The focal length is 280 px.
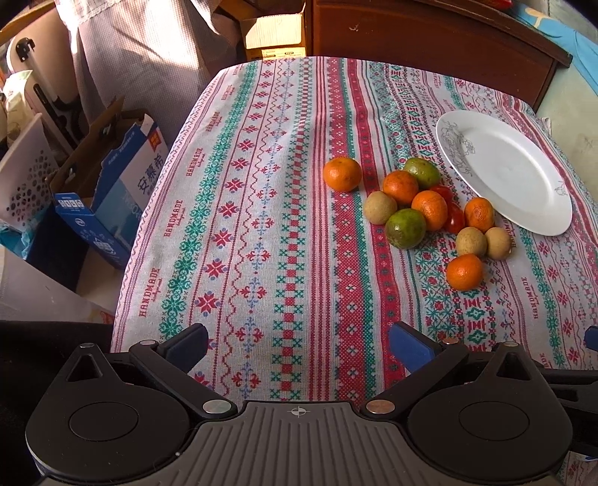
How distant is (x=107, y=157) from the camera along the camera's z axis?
34.9 cm

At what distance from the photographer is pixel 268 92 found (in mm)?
327

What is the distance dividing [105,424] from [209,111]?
0.353 meters

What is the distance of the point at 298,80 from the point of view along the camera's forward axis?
1.118 feet

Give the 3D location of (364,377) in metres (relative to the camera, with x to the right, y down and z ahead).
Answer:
(0.041, 0.075, 0.163)

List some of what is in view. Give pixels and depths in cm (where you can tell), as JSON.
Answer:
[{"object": "blue cardboard box", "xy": [108, 186], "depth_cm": 37.7}, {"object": "white perforated basket", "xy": [22, 175]}]

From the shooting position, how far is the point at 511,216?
0.682 feet

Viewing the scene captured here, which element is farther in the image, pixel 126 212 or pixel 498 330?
pixel 126 212

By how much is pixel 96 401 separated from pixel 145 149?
1.737ft

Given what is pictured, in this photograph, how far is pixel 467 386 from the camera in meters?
0.061

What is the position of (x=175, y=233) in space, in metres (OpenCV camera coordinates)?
(-0.105, -0.021, 0.218)

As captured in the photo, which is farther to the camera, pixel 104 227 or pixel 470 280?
pixel 104 227

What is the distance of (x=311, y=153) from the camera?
0.263m

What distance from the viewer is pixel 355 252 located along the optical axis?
0.685ft

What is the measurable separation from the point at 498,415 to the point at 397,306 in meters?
0.138

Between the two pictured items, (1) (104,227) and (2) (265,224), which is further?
(1) (104,227)

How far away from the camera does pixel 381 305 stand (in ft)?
0.606

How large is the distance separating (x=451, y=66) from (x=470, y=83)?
44 mm
